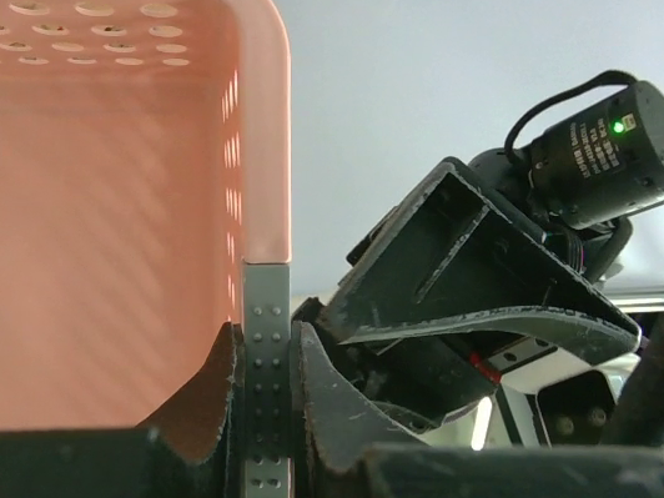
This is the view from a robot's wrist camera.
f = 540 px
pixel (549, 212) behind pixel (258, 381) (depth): 0.172 m.
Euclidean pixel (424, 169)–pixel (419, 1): 0.210 m.
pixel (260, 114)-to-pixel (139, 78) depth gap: 0.067 m.
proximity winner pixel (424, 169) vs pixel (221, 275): Pixel (221, 275).
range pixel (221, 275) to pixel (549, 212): 0.179 m.
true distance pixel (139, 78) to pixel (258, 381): 0.122 m.
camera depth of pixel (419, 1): 0.682 m.
